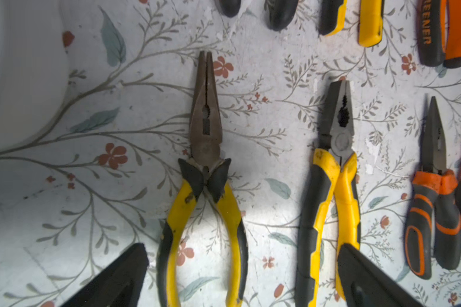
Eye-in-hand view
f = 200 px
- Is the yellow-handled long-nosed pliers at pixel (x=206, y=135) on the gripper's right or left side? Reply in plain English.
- My answer: left.
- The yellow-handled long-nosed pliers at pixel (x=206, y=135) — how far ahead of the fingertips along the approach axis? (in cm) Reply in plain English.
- Estimated 4.8 centimeters.
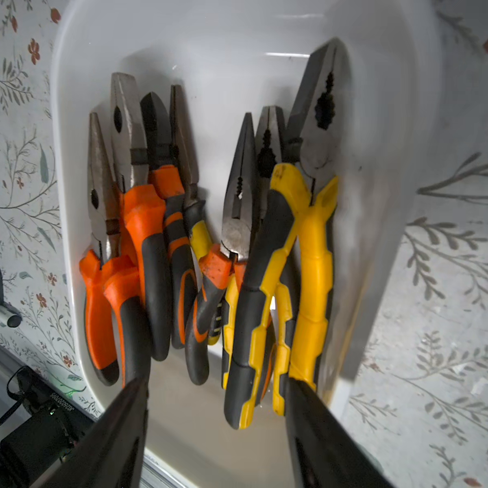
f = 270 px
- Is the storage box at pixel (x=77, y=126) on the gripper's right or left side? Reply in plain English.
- My answer: left.
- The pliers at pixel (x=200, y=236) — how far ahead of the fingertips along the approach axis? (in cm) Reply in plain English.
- Estimated 10.1 centimeters.
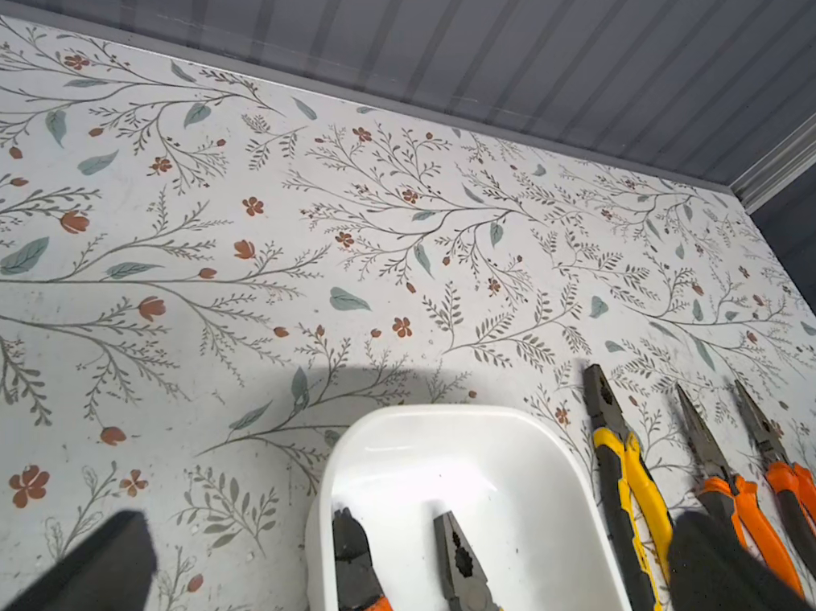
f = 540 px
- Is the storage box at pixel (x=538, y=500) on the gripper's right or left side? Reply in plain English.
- My answer: right.
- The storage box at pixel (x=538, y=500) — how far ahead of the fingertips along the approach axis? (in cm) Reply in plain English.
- Estimated 16.7 centimeters.
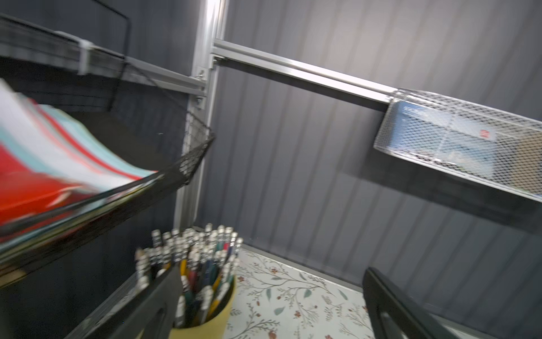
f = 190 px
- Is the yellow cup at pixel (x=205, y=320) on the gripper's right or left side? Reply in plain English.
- My answer: left.
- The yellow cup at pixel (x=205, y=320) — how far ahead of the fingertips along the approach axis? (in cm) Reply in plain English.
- Estimated 5.4 centimeters.
